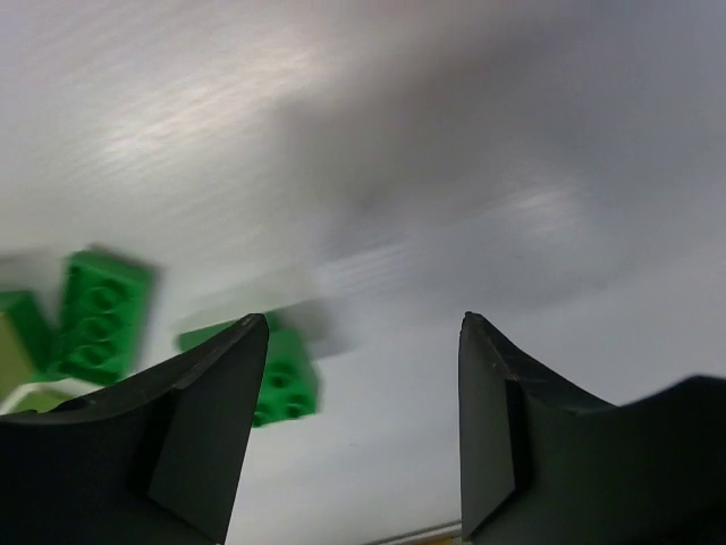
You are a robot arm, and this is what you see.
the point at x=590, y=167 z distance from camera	0.172 meters
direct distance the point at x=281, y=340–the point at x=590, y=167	0.142 meters
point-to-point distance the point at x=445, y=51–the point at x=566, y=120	0.052 meters
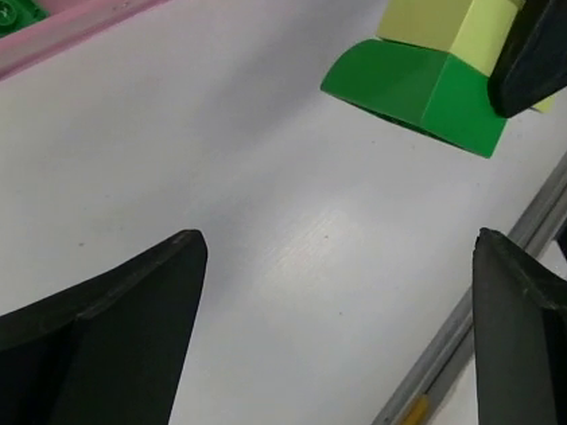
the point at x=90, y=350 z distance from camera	0.087 meters
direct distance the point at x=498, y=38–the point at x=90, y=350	0.117 meters
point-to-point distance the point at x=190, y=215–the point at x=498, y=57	0.242 meters
